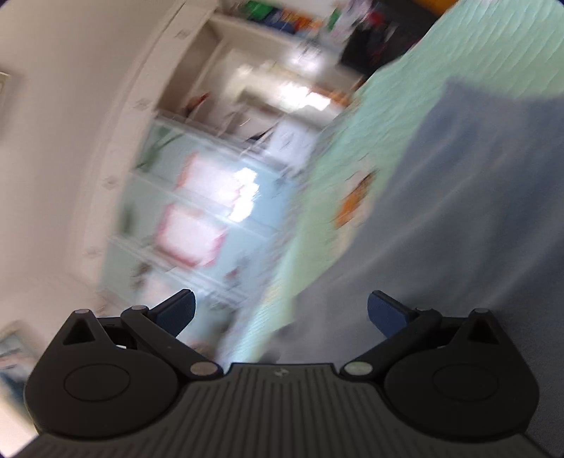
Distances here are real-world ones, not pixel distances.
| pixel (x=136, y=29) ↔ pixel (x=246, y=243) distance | 2.47 metres |
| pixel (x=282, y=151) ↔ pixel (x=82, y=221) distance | 2.31 metres |
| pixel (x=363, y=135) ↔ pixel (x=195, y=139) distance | 2.17 metres |
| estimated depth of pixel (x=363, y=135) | 0.44 metres |
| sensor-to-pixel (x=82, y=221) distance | 2.29 metres |
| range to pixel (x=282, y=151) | 2.27 metres |
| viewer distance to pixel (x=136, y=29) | 1.70 metres |
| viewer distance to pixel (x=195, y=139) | 2.26 metres |
